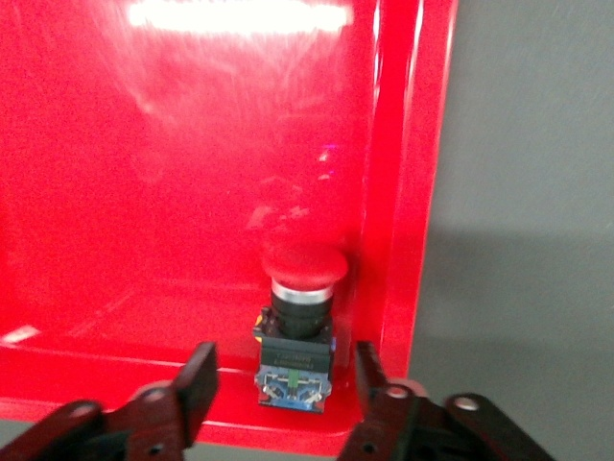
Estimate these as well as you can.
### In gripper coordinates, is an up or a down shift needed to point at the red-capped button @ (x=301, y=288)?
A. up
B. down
A.

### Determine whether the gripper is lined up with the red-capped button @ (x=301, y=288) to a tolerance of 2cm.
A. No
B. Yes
A.

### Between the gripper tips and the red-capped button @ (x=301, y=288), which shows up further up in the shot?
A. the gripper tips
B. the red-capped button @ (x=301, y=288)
B.

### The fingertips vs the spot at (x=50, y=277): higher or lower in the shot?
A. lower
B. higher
A.

